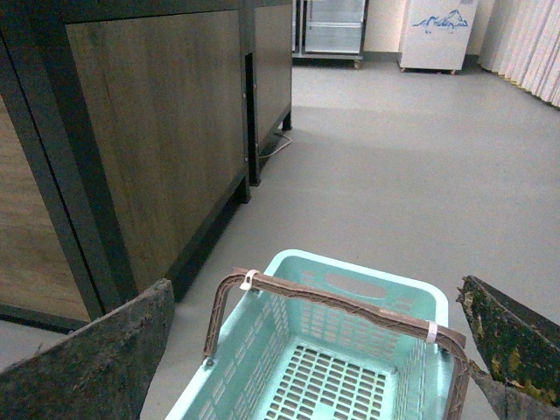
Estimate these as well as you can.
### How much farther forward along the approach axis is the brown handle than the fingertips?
It's 155 millimetres.

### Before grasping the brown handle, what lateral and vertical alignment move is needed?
159 millimetres to the right and 207 millimetres down.

